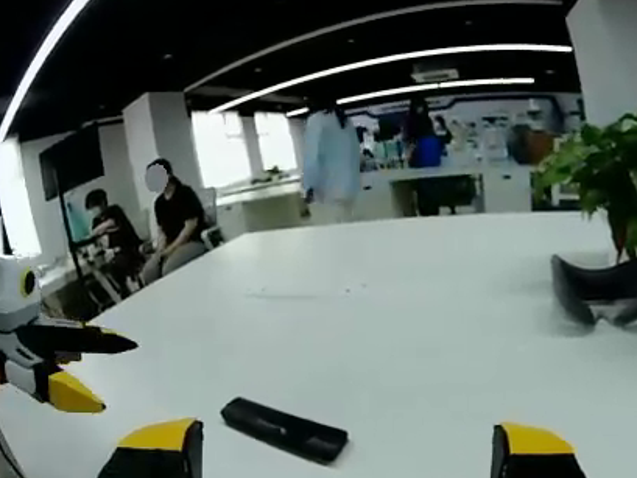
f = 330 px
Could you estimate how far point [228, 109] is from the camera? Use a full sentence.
The camera sees point [228, 109] at a depth of 4832 millimeters.
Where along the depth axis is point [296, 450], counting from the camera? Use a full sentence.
Point [296, 450] lies at roughly 270 millimeters from the camera.
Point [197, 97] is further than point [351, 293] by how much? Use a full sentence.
From the viewpoint, point [197, 97] is farther than point [351, 293] by approximately 3711 millimeters.
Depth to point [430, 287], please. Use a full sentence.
Point [430, 287] is at a depth of 561 millimeters.
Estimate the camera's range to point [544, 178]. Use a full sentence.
By my estimate, point [544, 178] is 451 millimeters from the camera.
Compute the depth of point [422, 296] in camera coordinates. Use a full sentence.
By my estimate, point [422, 296] is 532 millimeters from the camera.
